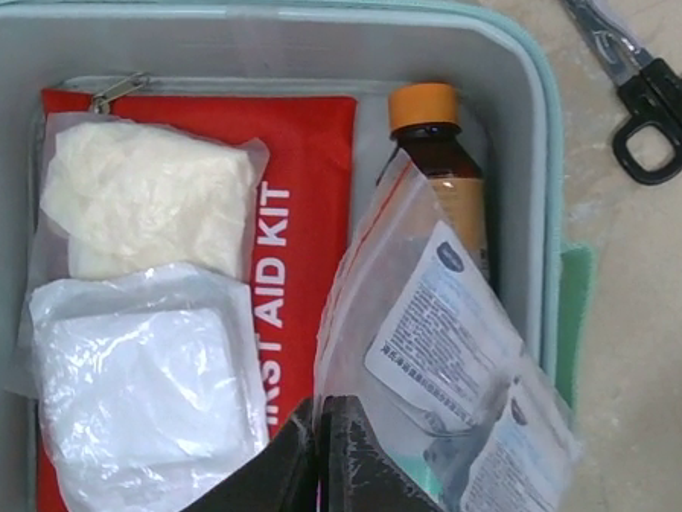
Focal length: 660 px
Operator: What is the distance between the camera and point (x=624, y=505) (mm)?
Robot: Estimated at 297 mm.
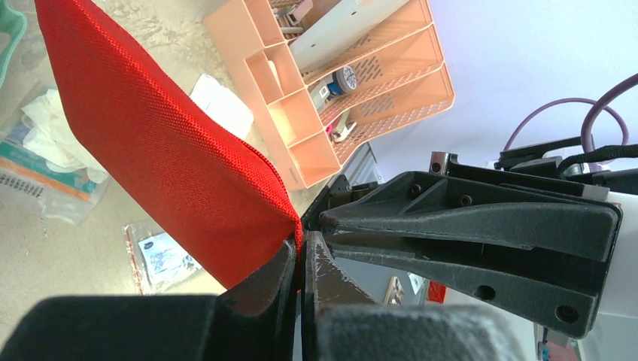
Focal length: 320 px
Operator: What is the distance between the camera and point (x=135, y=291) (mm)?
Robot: Estimated at 360 mm.
